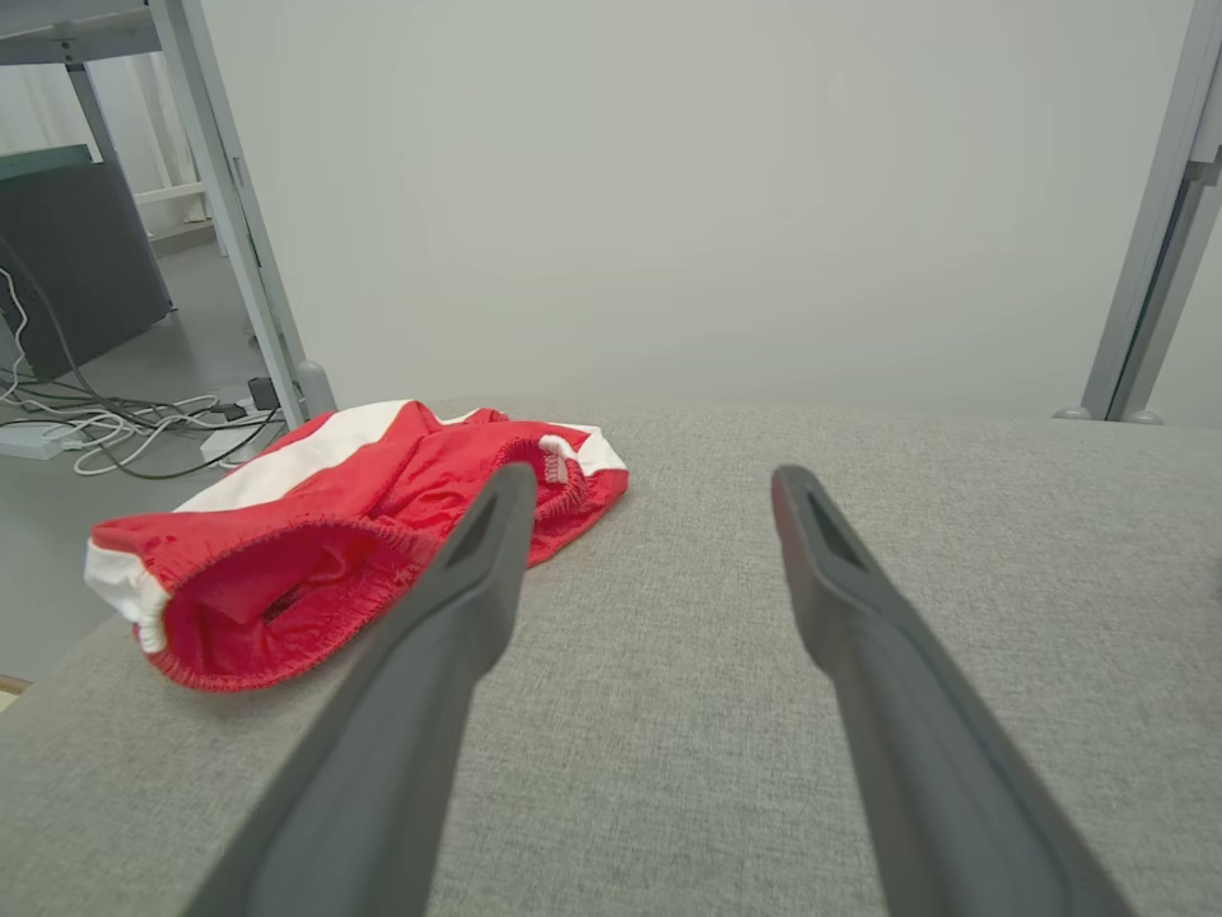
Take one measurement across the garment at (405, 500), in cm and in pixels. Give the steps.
Real size ≈ 21.1 cm
Edges: (134, 627), (568, 425)
Size in the image = √((568 − 134)² + (627 − 425)²) = 479 px
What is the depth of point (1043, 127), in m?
0.550
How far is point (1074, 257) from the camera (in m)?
0.597
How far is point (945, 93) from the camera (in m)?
0.556
